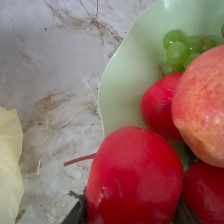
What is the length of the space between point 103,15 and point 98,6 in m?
0.02

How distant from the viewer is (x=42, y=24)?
248 millimetres

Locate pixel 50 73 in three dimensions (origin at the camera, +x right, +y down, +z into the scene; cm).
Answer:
(-8.2, -4.9, 22.8)

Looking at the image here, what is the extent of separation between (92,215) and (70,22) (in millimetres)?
234

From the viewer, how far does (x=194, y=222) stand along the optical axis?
0.07m

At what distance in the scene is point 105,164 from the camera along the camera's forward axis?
8.1 cm

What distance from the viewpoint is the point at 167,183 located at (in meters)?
0.08

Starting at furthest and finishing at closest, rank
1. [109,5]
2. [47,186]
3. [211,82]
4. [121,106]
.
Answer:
[109,5]
[47,186]
[121,106]
[211,82]

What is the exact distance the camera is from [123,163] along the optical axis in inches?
3.08

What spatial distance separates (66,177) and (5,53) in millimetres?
193

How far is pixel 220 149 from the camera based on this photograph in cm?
6.7

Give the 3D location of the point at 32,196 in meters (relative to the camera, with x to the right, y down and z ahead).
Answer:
(-0.093, 0.095, 0.202)

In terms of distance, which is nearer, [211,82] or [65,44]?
[211,82]

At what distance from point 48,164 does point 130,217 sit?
15.8 cm

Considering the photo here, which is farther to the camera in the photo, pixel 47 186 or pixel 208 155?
pixel 47 186

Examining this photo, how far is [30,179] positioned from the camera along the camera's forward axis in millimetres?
207

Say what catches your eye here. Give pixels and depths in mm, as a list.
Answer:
- pale green dish [129,53]: 138 mm
- red apple [132,185]: 74 mm

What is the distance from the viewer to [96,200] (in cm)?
7.7
